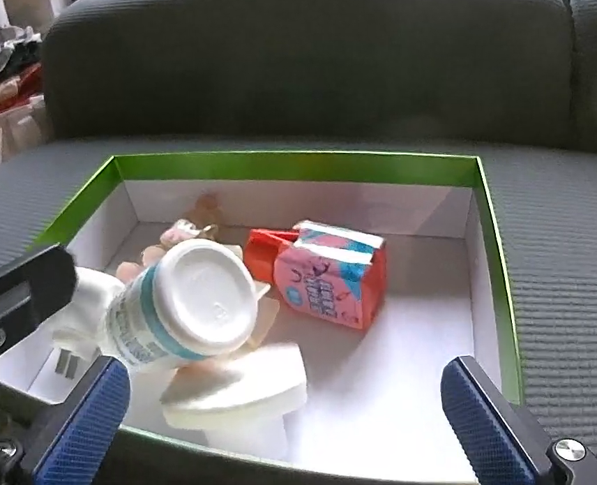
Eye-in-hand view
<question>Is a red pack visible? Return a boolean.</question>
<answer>true</answer>
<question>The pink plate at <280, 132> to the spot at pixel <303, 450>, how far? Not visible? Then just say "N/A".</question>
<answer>N/A</answer>
